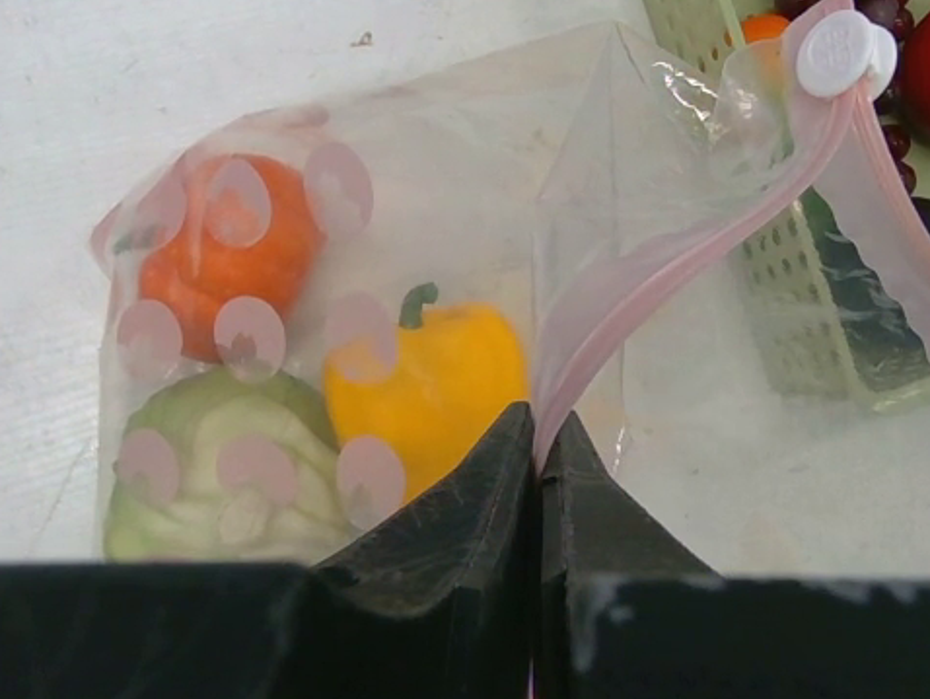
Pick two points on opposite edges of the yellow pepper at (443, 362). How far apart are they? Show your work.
Real size ≈ 6.2 cm
Opposite edges: (368, 435), (498, 311)
Size in the image = √((498 - 368)² + (435 - 311)²) = 180 px
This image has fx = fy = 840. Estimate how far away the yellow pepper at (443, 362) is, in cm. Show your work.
Depth = focal length × real size / size in the image = 840 × 6.2 / 180 = 28.9 cm
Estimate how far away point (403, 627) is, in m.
0.04
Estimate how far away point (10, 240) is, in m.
0.35
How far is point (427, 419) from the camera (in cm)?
28.4
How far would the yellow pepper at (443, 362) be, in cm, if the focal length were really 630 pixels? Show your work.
Depth = focal length × real size / size in the image = 630 × 6.2 / 180 = 21.7 cm
